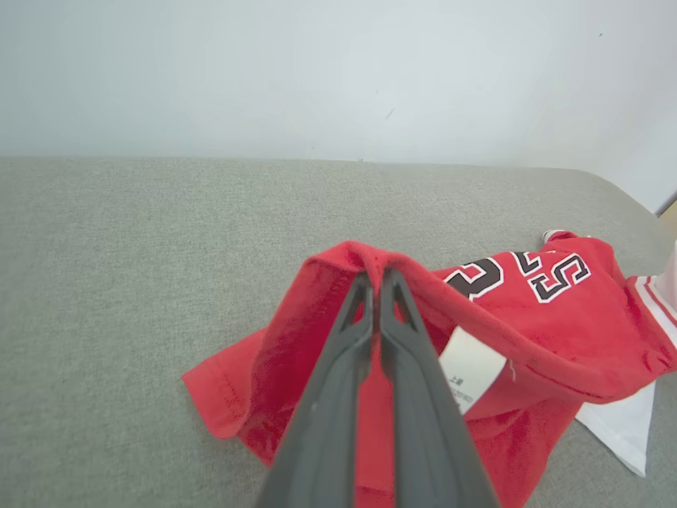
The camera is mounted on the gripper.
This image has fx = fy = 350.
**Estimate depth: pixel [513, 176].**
47.1 cm

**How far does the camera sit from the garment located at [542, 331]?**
21.7 cm

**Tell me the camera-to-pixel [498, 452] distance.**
19.5 cm

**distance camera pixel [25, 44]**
36.0 cm

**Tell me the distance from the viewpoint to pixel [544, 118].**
65.4 cm

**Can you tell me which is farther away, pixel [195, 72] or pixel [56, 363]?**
pixel [195, 72]

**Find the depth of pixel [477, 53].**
51.1 cm

